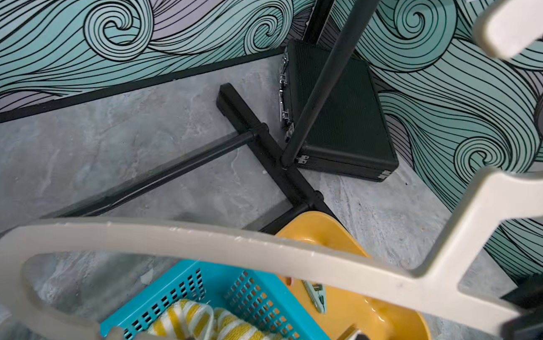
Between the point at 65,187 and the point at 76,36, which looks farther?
the point at 76,36

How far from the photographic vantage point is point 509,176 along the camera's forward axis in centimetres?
10.1

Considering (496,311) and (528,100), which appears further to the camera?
(528,100)

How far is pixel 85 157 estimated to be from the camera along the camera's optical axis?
1.444 feet

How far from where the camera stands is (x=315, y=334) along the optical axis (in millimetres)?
290

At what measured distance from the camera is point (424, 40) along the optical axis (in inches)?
23.09

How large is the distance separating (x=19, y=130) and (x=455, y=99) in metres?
0.776

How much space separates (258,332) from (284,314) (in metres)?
0.035

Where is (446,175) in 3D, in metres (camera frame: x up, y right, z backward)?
(-0.014, 0.403, -0.641)

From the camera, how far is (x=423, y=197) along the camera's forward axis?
587mm

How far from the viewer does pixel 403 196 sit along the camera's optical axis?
22.64 inches

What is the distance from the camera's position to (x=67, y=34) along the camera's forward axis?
0.454 meters

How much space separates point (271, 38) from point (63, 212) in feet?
1.882

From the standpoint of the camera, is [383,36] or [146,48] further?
[383,36]

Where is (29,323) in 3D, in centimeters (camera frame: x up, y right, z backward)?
(-8.4, -14.0, -16.2)

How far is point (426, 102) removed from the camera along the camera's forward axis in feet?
2.049

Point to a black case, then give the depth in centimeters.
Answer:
(340, 120), 54.4 centimeters

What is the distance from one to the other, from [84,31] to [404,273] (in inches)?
21.80
